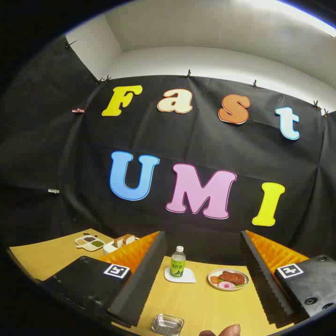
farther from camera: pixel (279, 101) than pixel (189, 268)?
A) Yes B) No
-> A
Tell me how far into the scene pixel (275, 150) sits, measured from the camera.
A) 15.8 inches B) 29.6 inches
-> B
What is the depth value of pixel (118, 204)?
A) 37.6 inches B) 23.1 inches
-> A
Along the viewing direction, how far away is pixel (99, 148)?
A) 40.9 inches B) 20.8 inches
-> A
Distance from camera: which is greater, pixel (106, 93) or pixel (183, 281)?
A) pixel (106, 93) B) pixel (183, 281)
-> A
